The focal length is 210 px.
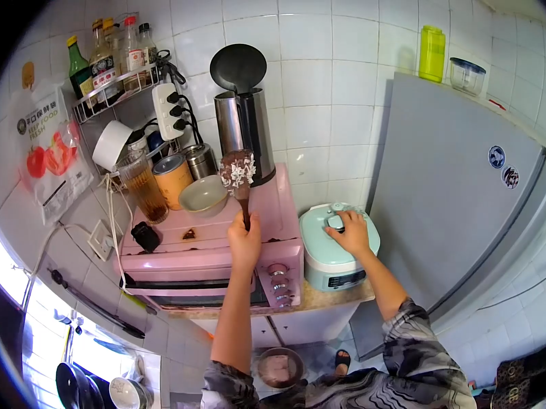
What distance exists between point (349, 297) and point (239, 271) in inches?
17.88

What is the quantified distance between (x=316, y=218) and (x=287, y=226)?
19.2 cm

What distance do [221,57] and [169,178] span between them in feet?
1.05

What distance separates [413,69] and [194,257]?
2.783 feet

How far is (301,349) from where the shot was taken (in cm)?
112.0

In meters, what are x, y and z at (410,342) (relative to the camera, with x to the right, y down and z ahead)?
(0.217, 0.227, 0.232)

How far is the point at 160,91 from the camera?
455 millimetres

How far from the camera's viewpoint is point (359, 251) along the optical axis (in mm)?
482

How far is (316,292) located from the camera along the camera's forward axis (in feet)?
2.19

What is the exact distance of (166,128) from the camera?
0.51 meters

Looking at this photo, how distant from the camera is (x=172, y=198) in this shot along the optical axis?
523 millimetres

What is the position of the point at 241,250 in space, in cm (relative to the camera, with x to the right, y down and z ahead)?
(-5.8, 8.2, 37.2)

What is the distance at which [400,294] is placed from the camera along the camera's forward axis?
0.35m

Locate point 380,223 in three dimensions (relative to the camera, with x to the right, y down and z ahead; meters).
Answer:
(0.420, 0.075, 0.743)

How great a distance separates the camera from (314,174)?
76.2 cm

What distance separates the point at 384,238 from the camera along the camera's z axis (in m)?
0.72

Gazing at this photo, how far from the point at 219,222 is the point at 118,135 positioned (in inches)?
15.32
